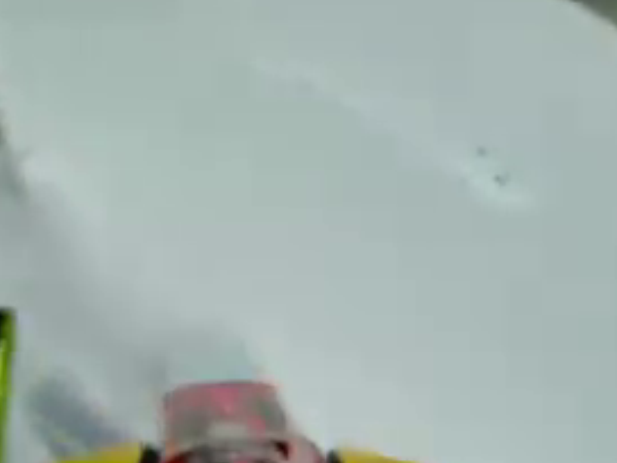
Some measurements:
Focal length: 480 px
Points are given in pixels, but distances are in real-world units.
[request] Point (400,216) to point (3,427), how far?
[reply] 28.8 cm
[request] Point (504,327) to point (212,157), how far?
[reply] 23.8 cm
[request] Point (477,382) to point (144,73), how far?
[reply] 36.4 cm
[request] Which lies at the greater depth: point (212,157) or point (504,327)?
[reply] point (212,157)
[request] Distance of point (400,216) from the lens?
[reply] 33.8 cm
